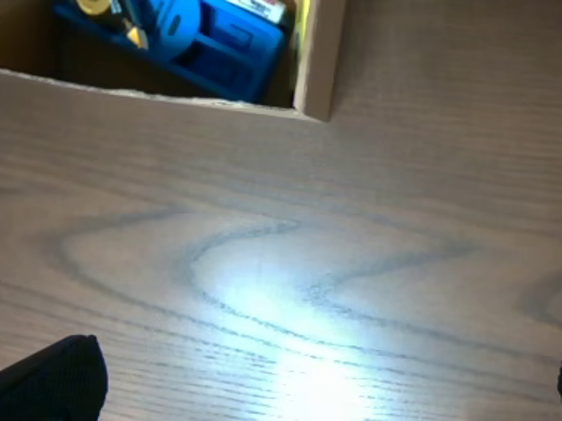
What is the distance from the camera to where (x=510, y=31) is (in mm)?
278

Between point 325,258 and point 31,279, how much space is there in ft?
0.704

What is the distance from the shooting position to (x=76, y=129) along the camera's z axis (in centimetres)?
34.4

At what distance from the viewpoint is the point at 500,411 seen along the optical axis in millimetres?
310

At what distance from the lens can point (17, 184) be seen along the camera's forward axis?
35.9 centimetres

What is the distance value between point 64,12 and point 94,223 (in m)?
0.139

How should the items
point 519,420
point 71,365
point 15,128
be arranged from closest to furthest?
point 71,365
point 519,420
point 15,128

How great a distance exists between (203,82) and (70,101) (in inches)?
4.30

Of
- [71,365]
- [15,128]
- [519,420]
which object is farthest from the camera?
[15,128]

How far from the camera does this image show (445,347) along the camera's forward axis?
31.2cm

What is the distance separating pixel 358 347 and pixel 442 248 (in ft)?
0.289

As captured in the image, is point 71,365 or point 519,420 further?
point 519,420

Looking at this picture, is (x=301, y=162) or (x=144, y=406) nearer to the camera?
(x=301, y=162)

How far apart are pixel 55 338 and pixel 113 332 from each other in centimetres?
4.6

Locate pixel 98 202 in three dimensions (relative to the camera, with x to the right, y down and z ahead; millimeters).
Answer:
(-125, -6, 348)

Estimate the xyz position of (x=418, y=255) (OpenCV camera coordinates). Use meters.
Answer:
(0.090, 0.029, 0.307)

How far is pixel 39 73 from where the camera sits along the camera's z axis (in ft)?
1.061

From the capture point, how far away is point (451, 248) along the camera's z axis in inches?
11.90

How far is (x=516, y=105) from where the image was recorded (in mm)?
282

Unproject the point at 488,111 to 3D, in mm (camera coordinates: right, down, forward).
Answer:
(130, -62, 287)

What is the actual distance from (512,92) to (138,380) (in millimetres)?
322

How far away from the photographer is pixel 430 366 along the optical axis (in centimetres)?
31.5

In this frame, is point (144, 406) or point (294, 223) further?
point (144, 406)
